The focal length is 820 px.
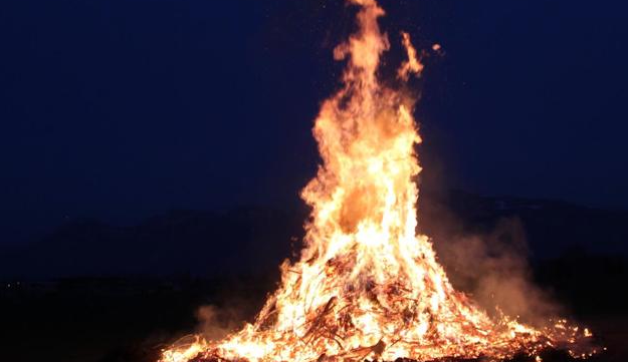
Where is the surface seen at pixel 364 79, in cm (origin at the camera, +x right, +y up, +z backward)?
(100, 202, -1630)

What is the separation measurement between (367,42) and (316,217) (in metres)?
3.72

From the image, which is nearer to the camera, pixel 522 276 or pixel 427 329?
pixel 427 329

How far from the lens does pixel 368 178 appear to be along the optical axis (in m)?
16.4

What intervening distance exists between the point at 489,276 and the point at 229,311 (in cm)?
931

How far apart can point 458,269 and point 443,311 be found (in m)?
19.6

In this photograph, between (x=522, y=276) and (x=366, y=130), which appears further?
(x=522, y=276)

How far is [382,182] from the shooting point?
16.4m

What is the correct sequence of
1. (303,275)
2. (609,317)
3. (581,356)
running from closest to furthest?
1. (581,356)
2. (303,275)
3. (609,317)

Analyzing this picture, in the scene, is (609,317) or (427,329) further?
(609,317)

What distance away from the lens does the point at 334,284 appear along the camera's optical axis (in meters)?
15.9

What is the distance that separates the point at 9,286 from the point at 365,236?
102 ft

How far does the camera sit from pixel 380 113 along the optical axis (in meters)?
16.3

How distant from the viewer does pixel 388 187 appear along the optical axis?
53.5 ft

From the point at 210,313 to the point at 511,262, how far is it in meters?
17.2

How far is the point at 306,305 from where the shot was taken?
16.1 m

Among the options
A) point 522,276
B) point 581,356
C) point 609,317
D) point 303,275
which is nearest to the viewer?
point 581,356

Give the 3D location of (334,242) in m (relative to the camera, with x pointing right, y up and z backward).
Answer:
(0.41, -1.26, -16.86)

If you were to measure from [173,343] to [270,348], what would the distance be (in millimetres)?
2528

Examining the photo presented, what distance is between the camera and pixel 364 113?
16.3m

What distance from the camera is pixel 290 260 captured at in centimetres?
1732

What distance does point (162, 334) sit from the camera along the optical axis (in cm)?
2396

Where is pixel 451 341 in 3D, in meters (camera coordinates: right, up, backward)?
(2.42, -2.84, -14.34)
